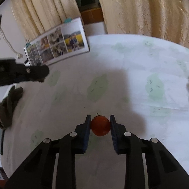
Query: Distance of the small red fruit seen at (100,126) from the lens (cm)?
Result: 10.3cm
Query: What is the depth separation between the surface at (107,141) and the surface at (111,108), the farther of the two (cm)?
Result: 3.2cm
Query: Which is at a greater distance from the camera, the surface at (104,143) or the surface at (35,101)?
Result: the surface at (35,101)
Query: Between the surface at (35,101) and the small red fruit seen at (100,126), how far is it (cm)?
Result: 21.8cm
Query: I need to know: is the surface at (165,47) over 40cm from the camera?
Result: no
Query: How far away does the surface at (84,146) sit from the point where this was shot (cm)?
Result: 6.7cm
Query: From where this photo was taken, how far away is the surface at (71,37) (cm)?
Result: 27.2cm
